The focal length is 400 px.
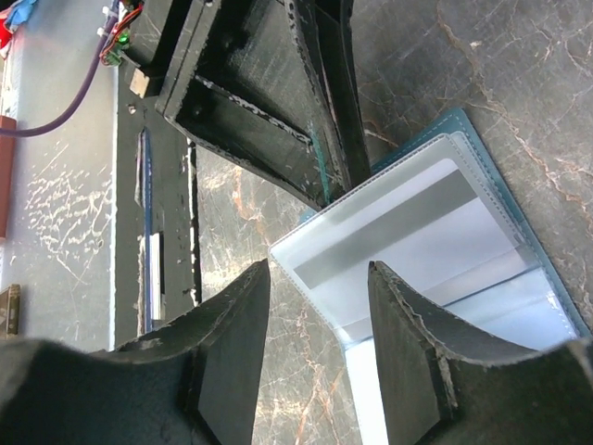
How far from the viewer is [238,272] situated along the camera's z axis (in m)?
0.264

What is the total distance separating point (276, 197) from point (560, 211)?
15.3 centimetres

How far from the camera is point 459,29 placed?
0.183 metres

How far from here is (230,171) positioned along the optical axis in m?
0.284

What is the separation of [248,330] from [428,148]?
90 millimetres

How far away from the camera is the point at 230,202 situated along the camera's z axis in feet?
0.915

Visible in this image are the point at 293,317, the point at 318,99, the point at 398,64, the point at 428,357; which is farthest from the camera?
the point at 293,317

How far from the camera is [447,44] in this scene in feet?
0.609

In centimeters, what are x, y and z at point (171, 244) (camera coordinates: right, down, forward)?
(-9.7, 1.7, 32.0)

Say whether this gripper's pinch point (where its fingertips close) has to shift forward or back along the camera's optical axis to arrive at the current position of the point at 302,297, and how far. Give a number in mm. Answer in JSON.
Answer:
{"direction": "forward", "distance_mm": 75}

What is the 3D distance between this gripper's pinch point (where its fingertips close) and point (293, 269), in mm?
37

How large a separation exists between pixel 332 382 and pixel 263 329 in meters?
0.095

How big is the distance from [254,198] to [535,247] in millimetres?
167

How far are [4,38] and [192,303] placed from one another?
0.787 meters

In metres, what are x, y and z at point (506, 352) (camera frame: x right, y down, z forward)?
(0.034, 0.021, 0.063)

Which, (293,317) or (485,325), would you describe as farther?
(293,317)

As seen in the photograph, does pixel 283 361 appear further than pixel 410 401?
Yes

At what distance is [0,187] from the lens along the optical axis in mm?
627

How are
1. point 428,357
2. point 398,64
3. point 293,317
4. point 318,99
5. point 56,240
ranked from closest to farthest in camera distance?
1. point 428,357
2. point 318,99
3. point 398,64
4. point 293,317
5. point 56,240

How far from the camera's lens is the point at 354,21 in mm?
227

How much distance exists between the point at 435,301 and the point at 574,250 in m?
0.055

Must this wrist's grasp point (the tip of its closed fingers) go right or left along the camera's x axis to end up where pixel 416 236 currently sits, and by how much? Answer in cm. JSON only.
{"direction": "right", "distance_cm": 4.0}

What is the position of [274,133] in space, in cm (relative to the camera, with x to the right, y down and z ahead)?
(-0.9, -3.6, 16.2)

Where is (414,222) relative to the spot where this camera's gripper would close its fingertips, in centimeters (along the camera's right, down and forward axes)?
(3.8, -1.7, 0.6)

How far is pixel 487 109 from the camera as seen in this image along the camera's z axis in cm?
16.8

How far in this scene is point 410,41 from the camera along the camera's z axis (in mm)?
200

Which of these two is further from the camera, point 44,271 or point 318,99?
point 44,271
